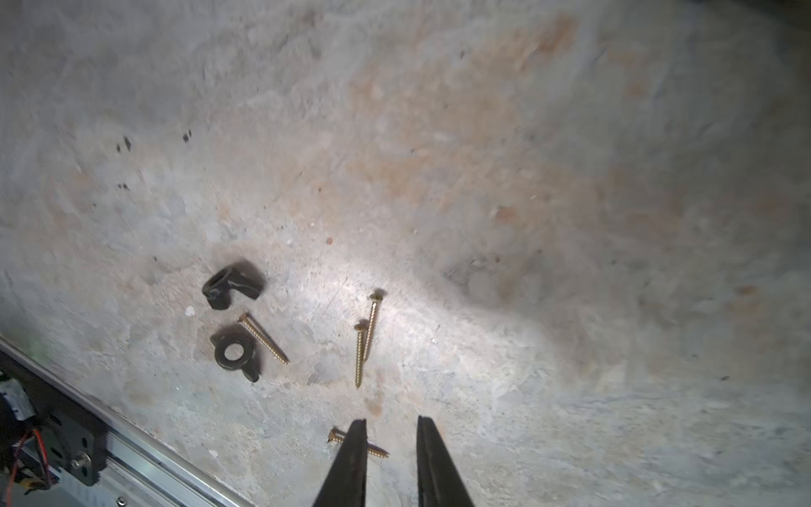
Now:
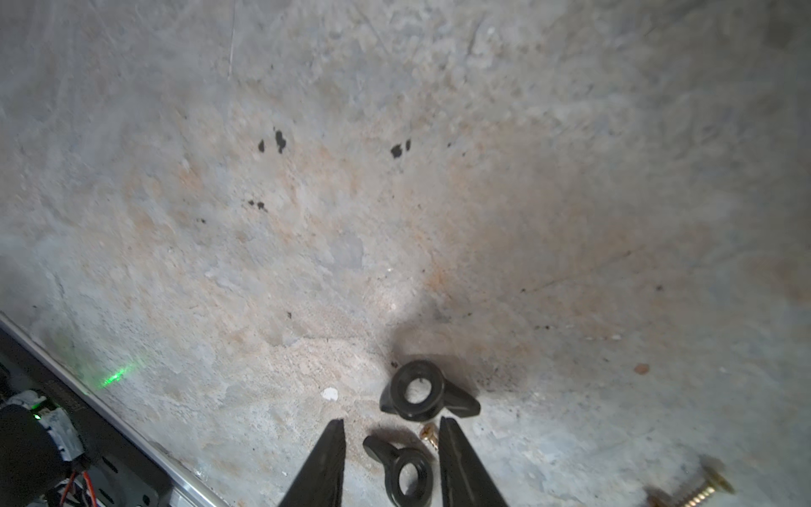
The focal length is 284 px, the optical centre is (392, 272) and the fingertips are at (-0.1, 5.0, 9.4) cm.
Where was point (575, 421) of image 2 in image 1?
[313, 285]
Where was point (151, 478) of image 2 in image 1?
[88, 423]
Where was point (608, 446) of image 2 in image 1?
[332, 297]
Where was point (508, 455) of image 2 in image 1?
[291, 322]
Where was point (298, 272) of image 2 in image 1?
[153, 227]
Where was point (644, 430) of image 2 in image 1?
[343, 280]
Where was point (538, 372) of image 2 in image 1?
[287, 258]
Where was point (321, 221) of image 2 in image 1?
[158, 189]
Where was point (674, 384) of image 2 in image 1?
[345, 245]
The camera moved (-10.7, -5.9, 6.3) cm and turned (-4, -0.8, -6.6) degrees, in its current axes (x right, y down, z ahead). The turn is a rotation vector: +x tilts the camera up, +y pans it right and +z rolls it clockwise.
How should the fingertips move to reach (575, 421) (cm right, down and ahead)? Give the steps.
Same point in image 1: (313, 285)
Lens distortion: small
With the camera's turn undone = (313, 285) rotated by (4, 0.8, 6.6) degrees = (317, 256)
Parallax in x = 317 - 575 = -258 px
Pixels from centre = 317 - 392 = -75 px
Depth = (focal length * move right - pixels from centre * move ahead) / parallax = (284 * (-10.7) - (-75) * 6.3) / (-258) = (-3038.8 - (-472.5)) / (-258) = -2566.3 / (-258) = 9.9 cm
Right of the camera ≈ 6.5 cm
Down from the camera ≈ 4.9 cm
Offset = (right, down, depth) - fingertips = (6.5, 4.9, 9.9) - (-0.1, 5.0, 9.4) = (6.6, -0.1, 0.5) cm
Would the fingertips close on that exact spot? no
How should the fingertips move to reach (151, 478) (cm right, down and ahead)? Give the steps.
Same point in image 1: (88, 423)
Lens distortion: small
With the camera's turn undone = (88, 423) rotated by (4, 0.8, 6.6) degrees = (92, 363)
Parallax in y = 363 - 478 = -115 px
Pixels from centre = 363 - 272 = 91 px
Depth = (focal length * move down - pixels from centre * move ahead) / parallax = (284 * (-5.9) - 91 * 6.3) / (-115) = (-1675.6 - 573.3) / (-115) = -2248.9 / (-115) = 19.6 cm
Right of the camera ≈ -16.6 cm
Down from the camera ≈ 13.3 cm
Offset = (right, down, depth) - fingertips = (-16.6, 13.3, 19.6) - (-0.1, 5.0, 9.4) = (-16.5, 8.3, 10.2) cm
Would the fingertips close on that exact spot? no
